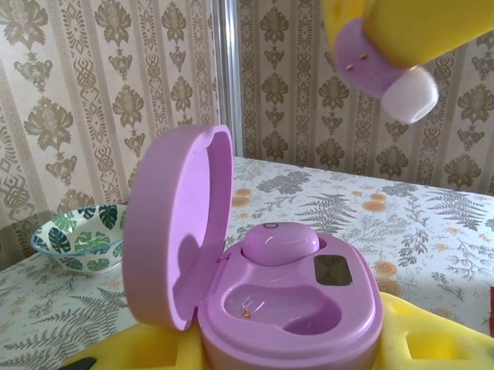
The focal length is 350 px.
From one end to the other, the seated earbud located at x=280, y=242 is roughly 0.021 m.
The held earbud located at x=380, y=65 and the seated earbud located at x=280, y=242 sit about 0.049 m from each other.
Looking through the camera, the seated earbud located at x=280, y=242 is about 0.091 m away.
